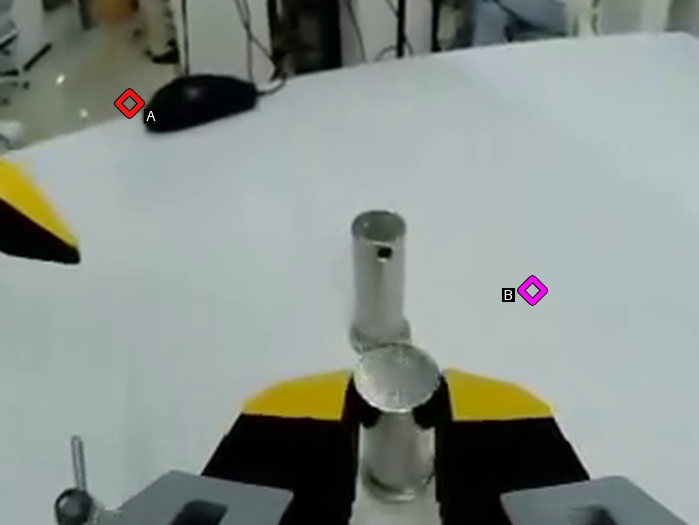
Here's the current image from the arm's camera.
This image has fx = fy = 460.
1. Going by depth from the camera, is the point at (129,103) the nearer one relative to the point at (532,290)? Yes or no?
No
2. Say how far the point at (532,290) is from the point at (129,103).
283.1 centimeters
